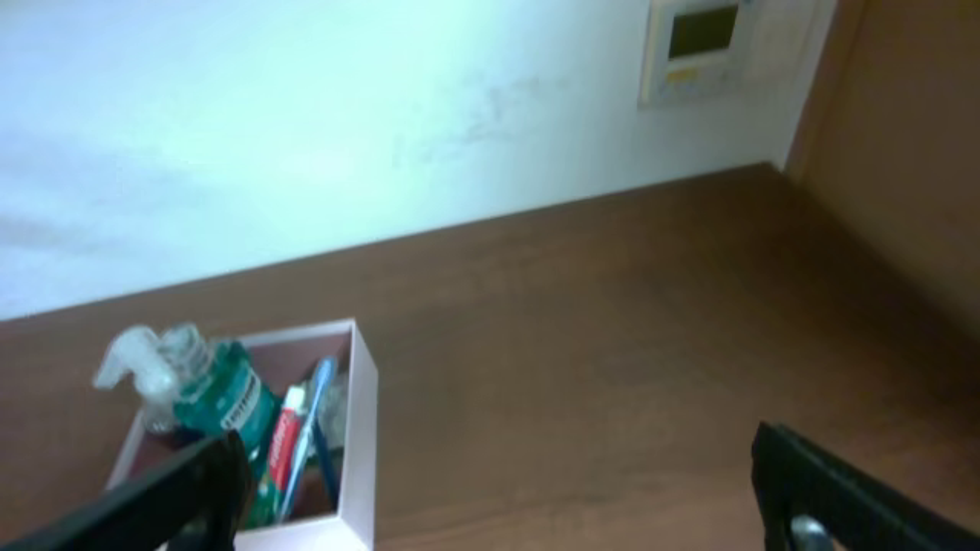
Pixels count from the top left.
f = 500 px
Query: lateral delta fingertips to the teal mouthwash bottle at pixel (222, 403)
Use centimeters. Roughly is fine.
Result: left by 22
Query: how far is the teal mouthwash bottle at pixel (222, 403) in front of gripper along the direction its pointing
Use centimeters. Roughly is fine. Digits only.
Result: 26
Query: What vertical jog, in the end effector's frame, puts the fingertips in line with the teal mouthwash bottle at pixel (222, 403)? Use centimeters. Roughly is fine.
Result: down by 20
